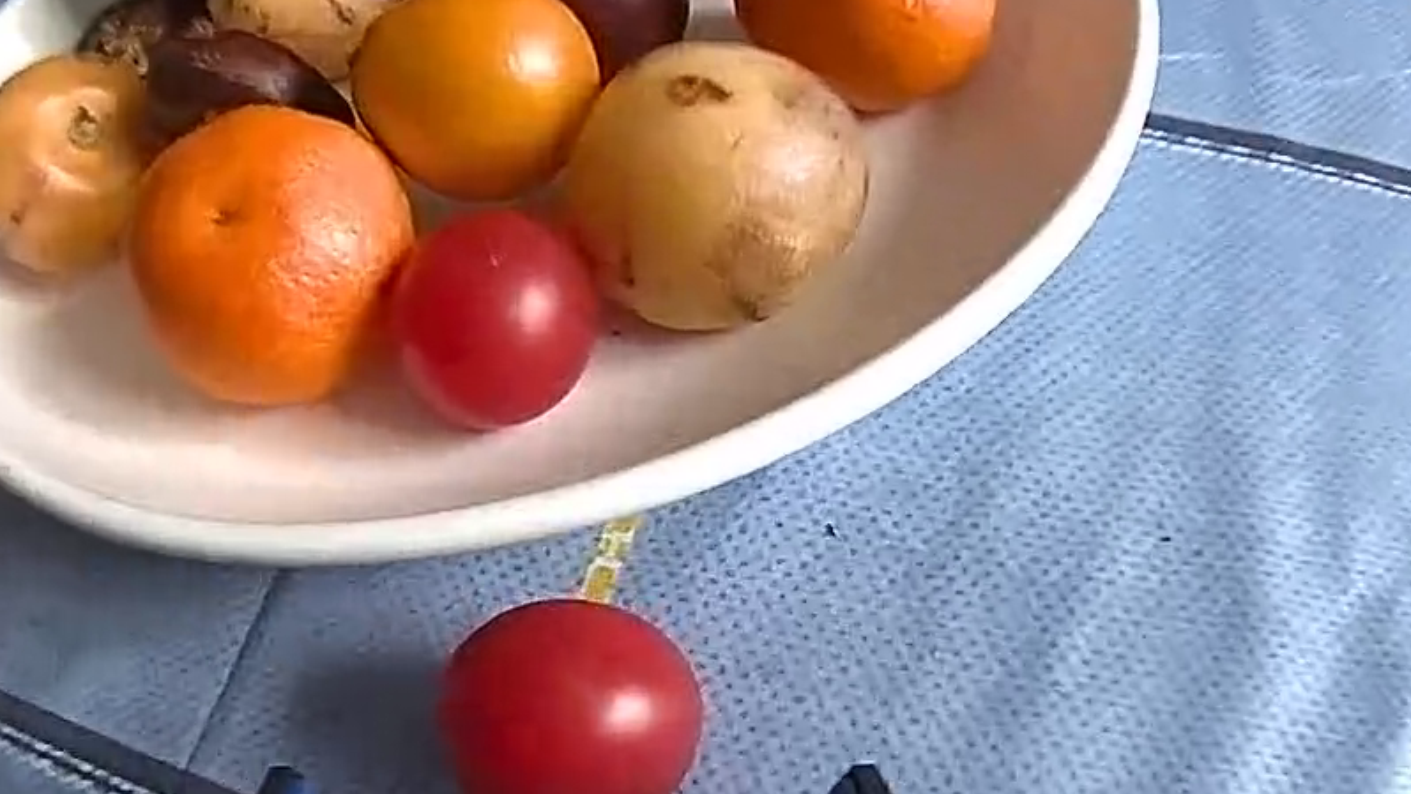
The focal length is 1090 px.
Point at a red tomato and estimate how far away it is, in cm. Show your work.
Pixel: (570, 717)
Edges: (447, 760), (697, 677)
Span in the image = √((697 - 447)² + (760 - 677)²) = 263 px
Actual span ≈ 3.3 cm
Distance = focal length × actual span / span in the image = 1090 × 3.3 / 263 = 13.7 cm
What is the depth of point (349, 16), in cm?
19.8
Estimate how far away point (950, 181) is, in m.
0.167
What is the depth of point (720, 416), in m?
0.147
